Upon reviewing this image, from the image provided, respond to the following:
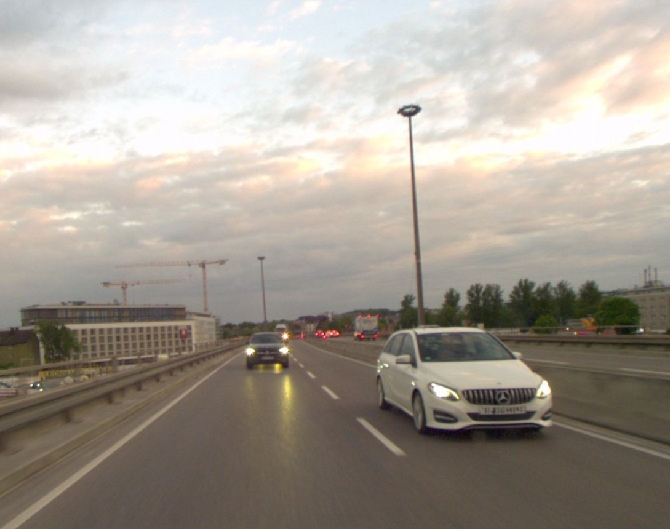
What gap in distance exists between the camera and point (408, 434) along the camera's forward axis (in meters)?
8.72

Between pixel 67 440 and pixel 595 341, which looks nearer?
pixel 67 440

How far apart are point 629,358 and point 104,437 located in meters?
20.2

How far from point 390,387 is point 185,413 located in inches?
177

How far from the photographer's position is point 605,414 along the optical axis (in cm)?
958

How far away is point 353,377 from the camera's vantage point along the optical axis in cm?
1865

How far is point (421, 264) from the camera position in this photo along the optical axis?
261ft

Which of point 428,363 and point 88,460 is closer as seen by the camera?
point 88,460

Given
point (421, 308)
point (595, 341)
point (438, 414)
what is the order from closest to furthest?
point (438, 414) < point (595, 341) < point (421, 308)

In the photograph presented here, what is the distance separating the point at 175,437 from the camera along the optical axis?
346 inches

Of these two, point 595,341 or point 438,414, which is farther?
point 595,341

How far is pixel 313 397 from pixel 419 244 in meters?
67.3

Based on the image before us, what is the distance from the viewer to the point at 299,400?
13.1m

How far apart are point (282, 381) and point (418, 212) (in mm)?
63989

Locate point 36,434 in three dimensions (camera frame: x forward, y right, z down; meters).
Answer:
(7.26, -4.29, 2.38)

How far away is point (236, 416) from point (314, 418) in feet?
5.70

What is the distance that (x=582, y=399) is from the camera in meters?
10.5

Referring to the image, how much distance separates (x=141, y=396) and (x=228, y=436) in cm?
538

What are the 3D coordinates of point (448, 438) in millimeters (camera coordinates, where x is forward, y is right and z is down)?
(8376, 1620, 2569)

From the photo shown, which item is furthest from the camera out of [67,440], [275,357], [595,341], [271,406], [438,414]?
[595,341]

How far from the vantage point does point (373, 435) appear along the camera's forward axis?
28.3ft

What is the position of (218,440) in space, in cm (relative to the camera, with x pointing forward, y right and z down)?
(836, -186, 274)

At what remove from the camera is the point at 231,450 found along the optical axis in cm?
770
